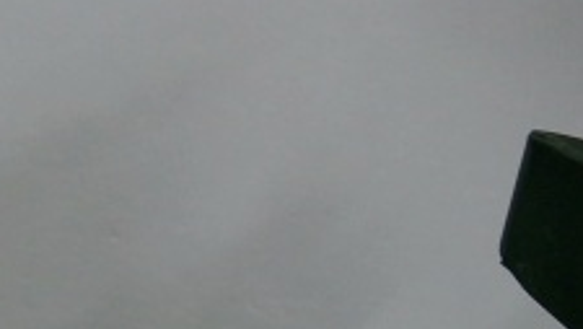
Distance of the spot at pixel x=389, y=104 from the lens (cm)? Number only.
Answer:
21.0
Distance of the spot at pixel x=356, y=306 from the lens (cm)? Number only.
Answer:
16.7
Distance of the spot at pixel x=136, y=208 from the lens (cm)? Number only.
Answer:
16.9
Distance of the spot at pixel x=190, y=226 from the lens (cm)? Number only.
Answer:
17.0
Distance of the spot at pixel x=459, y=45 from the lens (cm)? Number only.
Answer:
23.4
